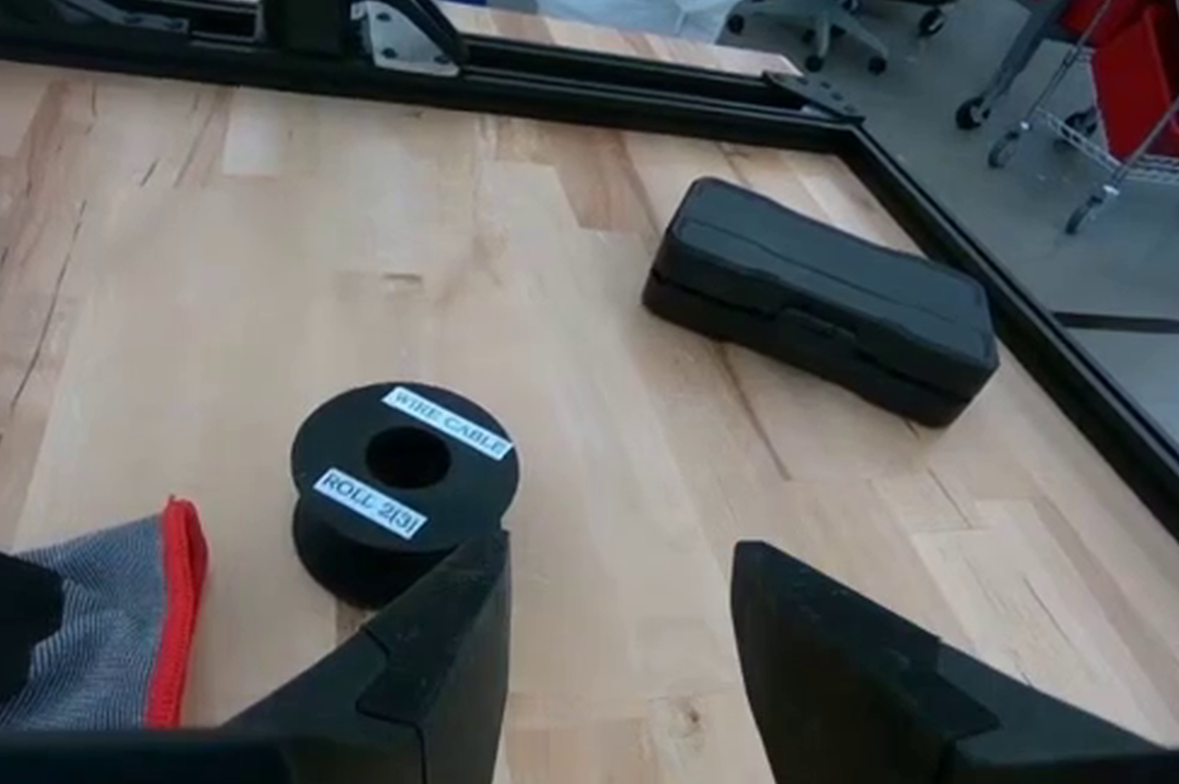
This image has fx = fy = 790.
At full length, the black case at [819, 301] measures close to 15.4 cm.
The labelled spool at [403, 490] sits 22.8 cm from the camera.
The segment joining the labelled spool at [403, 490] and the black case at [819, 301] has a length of 21.1 cm.
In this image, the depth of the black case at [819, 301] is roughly 34.3 cm.
